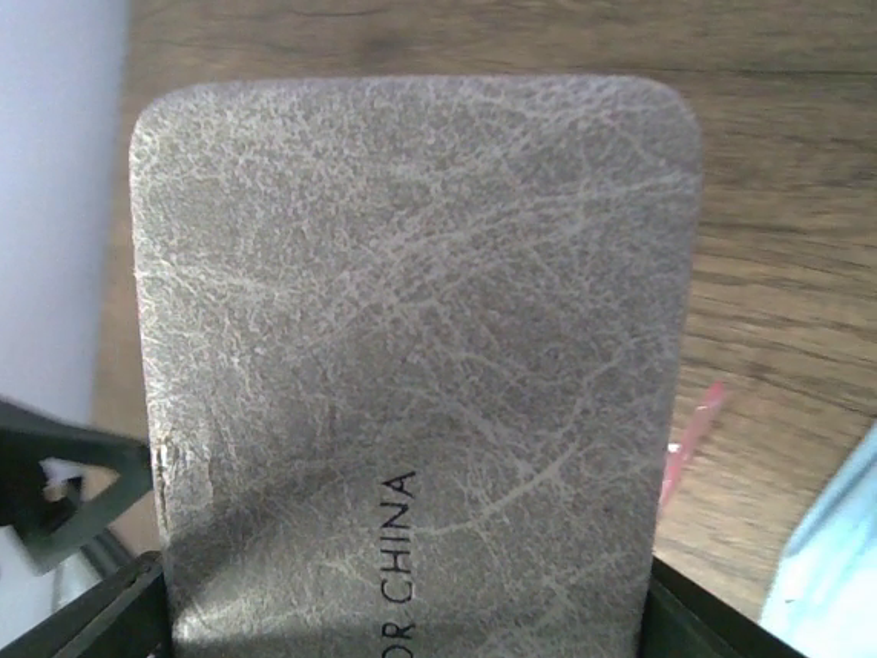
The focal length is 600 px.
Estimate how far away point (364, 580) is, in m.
0.078
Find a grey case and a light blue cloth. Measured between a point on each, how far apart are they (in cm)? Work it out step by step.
Grey case: pixel (411, 284), depth ≈ 6.9 cm
Light blue cloth: pixel (821, 606), depth ≈ 18.5 cm
Offset across the image ≈ 15.8 cm
Depth offset = 18.5 - 6.9 = 11.6 cm
Straight-line distance = √(offset across the image² + depth offset²) = √(15.8² + 11.6²) = 19.6 cm
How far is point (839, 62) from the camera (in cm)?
18.3
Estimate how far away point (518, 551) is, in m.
0.075
